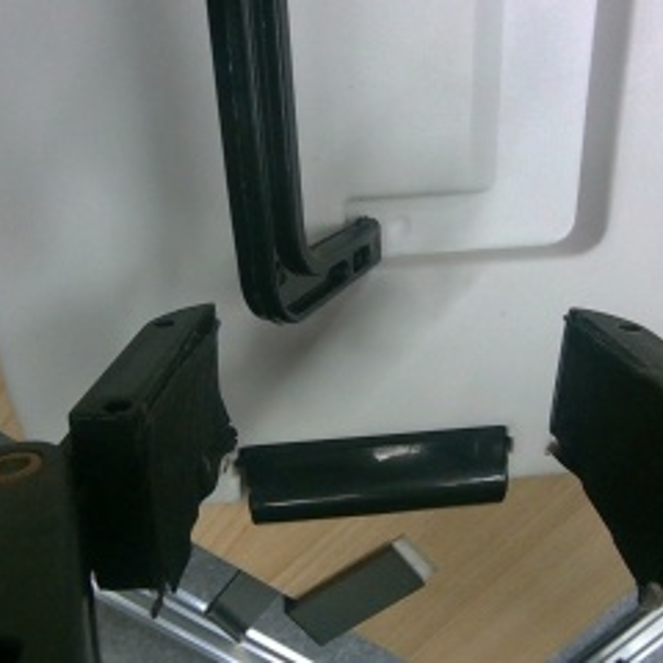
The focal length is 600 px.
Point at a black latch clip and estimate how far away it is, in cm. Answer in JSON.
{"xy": [379, 473], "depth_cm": 14.9}
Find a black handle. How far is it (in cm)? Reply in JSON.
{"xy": [266, 180], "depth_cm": 8.6}
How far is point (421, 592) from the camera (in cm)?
20.5
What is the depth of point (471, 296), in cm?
13.8
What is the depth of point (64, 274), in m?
0.131
